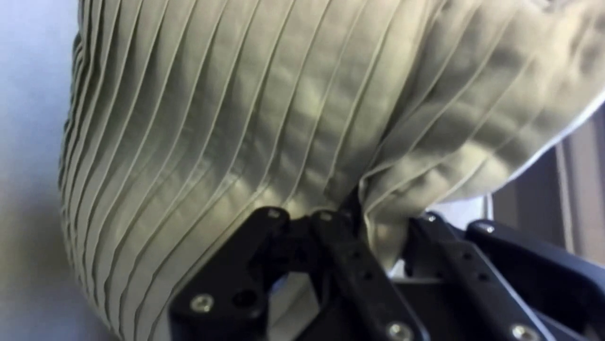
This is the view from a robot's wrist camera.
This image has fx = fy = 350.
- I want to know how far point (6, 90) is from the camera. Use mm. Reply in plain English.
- In camera coordinates, point (6, 90) has a depth of 345 mm.
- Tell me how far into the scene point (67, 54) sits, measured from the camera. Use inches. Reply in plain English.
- Point (67, 54) lies at roughly 15.6 in from the camera.
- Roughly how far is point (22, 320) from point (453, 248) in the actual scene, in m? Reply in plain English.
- Point (22, 320) and point (453, 248) sit about 0.430 m from each other.
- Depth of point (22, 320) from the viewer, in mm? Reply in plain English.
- The range from the camera to point (22, 320) is 349 mm.
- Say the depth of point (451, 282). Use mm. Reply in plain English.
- Point (451, 282) lies at roughly 94 mm from the camera.
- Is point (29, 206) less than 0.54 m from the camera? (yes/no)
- Yes.
